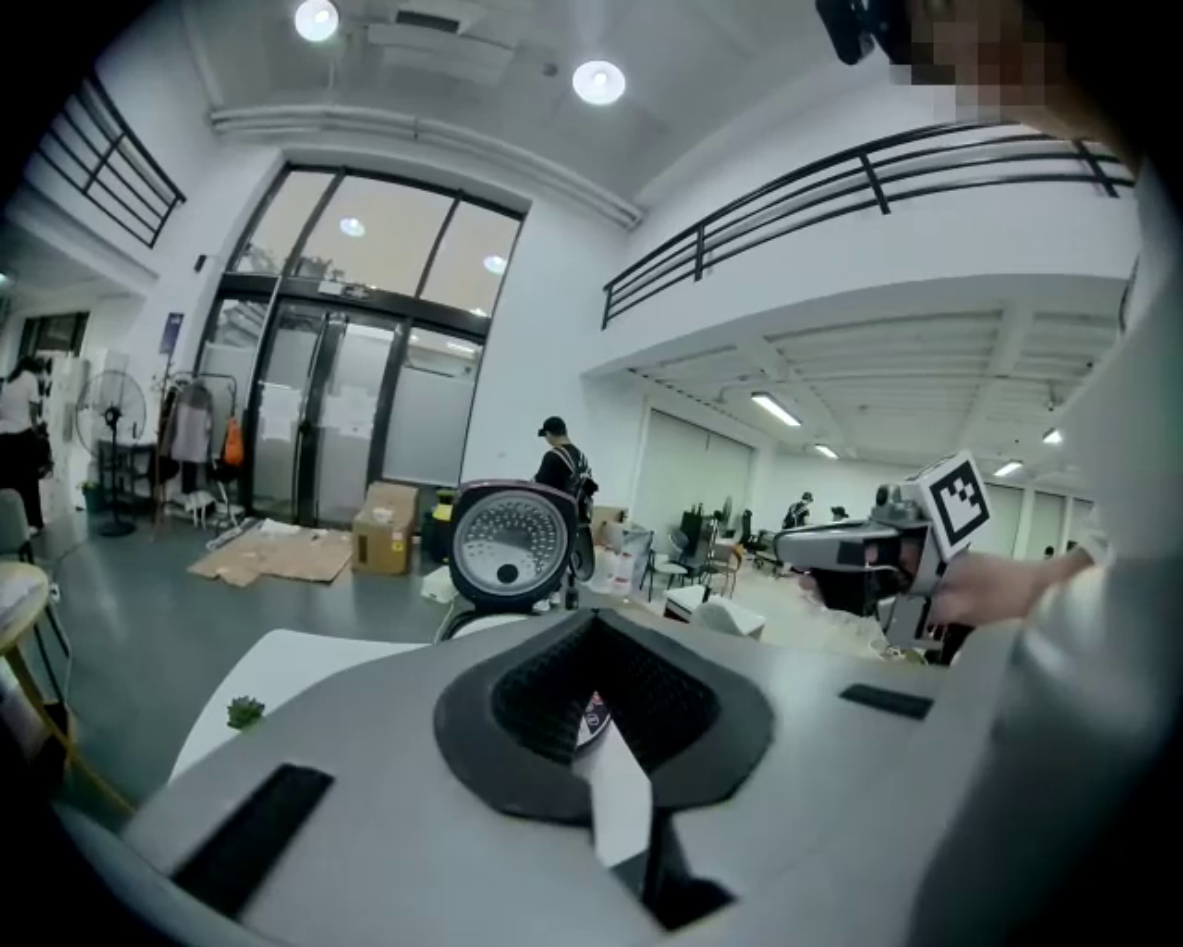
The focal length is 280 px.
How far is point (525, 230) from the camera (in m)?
2.83
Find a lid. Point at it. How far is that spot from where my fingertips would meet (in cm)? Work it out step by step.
Where the fingertips would meet: pixel (613, 600), depth ≈ 11.0 cm
Lid: pixel (511, 542), depth ≈ 54.7 cm
Ahead = object depth − fingertip depth = 54.7 − 11.0 = 43.7 cm
Right of the fingertips ≈ -17.8 cm
Down from the fingertips ≈ 9.0 cm
Distance = √(ahead² + right² + down²) = √(43.7² + (-17.8)² + 9.0²) = 48.0 cm
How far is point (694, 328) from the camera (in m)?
1.86
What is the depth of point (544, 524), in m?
0.57
